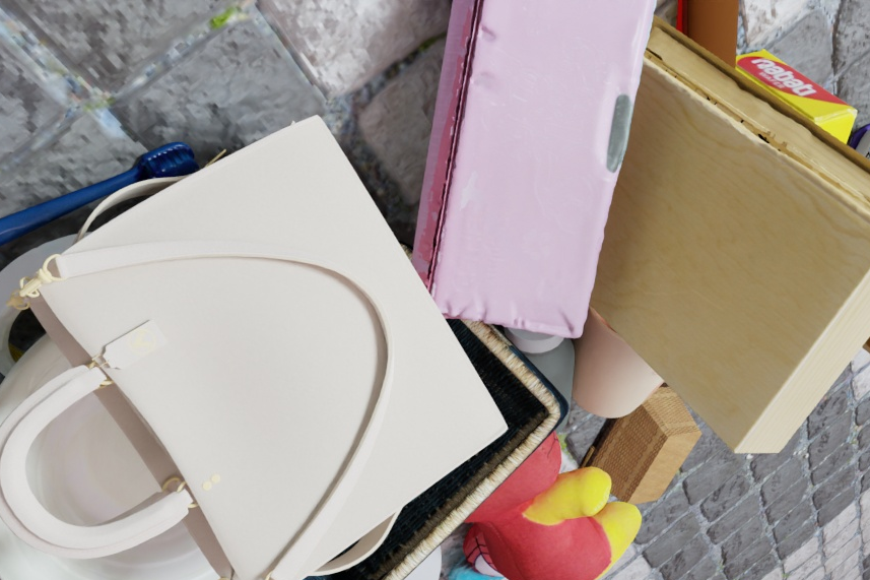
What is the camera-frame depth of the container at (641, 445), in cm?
86.8
